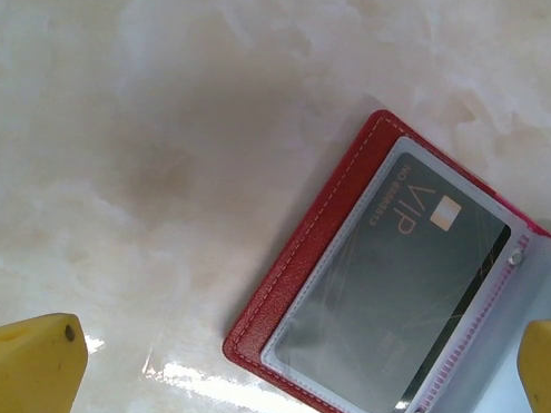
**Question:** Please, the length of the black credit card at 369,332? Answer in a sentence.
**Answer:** I'd say 0.086 meters.

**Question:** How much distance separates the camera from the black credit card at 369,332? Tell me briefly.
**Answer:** Around 0.155 meters.

